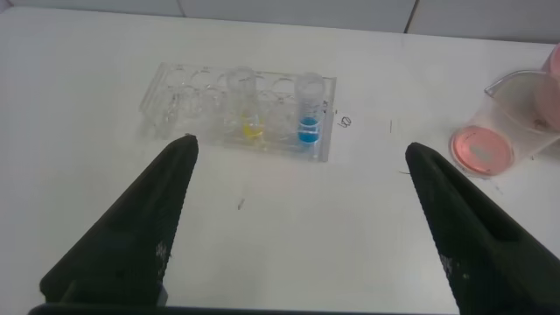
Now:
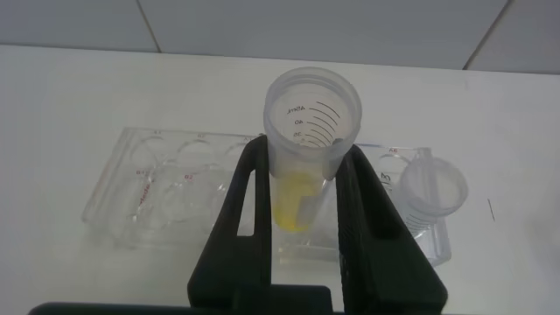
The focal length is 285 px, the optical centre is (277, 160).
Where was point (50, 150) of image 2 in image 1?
[112, 73]
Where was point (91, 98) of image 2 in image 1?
[137, 40]
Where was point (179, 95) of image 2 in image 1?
[196, 41]
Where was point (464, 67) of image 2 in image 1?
[404, 31]
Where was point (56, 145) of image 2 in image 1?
[116, 70]
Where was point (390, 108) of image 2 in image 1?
[339, 56]
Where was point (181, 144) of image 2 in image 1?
[195, 73]
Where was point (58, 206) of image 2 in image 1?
[119, 106]
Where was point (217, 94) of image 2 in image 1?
[222, 41]
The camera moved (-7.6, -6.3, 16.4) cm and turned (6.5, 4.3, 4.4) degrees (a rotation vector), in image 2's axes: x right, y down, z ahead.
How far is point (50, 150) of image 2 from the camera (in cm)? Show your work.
Same point in image 1: (112, 73)
Lens distortion: small
Without the rotation = (112, 73) rotated by (-6.5, -4.3, -4.4) degrees = (82, 118)
Shift in x = 82 - 50 = 32 px
Pixels from centre = 82 - 277 = -195 px
Depth = (focal length × move right - pixels from centre × move ahead) / shift = (285 × (-7.6) - (-195) × 16.4) / 32 = (-2166 - (-3198)) / 32 = 1032 / 32 = 32.2 cm
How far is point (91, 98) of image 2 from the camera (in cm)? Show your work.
Same point in image 1: (137, 40)
Lens distortion: small
Without the rotation = (137, 40) rotated by (-6.5, -4.3, -4.4) degrees = (108, 84)
Shift in x = 108 - 91 = 17 px
Pixels from centre = 108 - 277 = -169 px
Depth = (focal length × move right - pixels from centre × move ahead) / shift = (285 × (-7.6) - (-169) × 16.4) / 17 = (-2166 - (-2771.6)) / 17 = 605.6 / 17 = 35.6 cm
